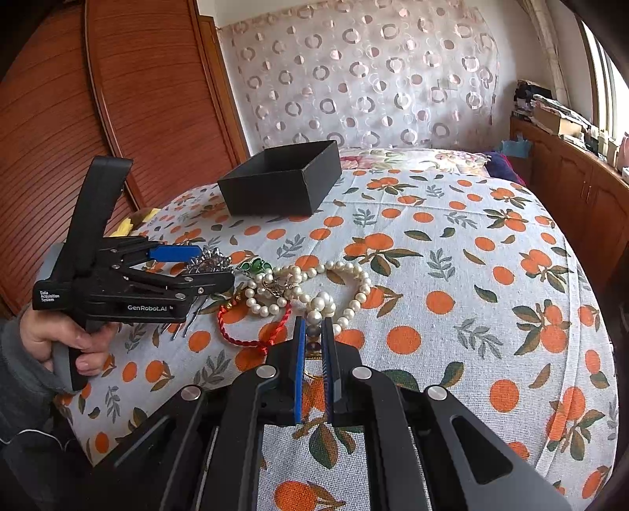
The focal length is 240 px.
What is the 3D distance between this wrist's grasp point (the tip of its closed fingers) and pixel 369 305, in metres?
0.053

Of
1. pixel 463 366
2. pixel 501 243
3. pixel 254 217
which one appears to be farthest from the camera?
pixel 254 217

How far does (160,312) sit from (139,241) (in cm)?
11.6

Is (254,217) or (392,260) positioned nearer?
(392,260)

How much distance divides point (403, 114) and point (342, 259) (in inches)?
79.29

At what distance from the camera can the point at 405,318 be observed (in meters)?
0.149

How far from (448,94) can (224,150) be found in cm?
174.2

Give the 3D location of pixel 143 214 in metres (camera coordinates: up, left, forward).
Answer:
(0.150, 0.502, 0.578)

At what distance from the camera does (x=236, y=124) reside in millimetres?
2003

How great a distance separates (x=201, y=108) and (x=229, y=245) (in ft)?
4.025

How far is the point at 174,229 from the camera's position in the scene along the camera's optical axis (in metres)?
0.343

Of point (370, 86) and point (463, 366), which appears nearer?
point (463, 366)

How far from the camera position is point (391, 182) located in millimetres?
303

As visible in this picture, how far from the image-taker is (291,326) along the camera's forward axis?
0.162 meters

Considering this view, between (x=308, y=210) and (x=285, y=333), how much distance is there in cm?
15.2

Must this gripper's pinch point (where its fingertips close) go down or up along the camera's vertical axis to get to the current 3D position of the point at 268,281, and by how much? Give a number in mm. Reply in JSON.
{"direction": "up", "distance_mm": 23}

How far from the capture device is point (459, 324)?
13.5cm

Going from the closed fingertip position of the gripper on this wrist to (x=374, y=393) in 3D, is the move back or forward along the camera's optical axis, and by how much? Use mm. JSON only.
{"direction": "back", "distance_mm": 67}

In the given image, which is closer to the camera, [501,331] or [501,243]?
[501,331]

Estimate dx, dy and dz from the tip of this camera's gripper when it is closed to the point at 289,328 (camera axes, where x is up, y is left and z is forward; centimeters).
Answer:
(-0.7, 1.8, 3.3)

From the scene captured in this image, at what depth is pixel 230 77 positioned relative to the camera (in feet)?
5.659

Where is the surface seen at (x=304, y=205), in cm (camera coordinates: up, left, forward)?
(6.6, 0.9, 26.4)

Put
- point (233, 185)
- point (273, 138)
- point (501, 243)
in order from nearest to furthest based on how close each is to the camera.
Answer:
point (501, 243) → point (233, 185) → point (273, 138)

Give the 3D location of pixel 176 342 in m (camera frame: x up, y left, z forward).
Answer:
(-0.064, 0.113, 0.170)

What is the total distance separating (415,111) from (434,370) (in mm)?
2104

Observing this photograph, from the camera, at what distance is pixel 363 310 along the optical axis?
0.162m

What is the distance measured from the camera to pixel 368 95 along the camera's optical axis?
5.259 ft
